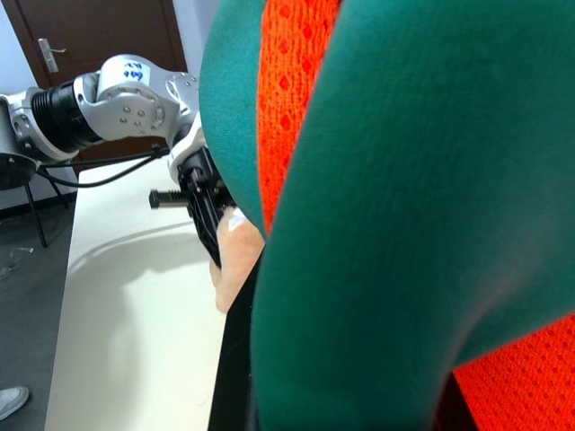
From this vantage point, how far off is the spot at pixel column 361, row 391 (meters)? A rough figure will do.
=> 0.06 meters
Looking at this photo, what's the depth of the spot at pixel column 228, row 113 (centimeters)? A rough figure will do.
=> 8 centimeters
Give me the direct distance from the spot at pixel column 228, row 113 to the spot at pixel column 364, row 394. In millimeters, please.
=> 63 millimeters
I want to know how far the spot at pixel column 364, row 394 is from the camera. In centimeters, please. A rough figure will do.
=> 6 centimeters
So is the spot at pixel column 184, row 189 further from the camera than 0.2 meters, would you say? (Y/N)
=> Y
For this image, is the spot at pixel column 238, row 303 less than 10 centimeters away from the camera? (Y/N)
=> Y
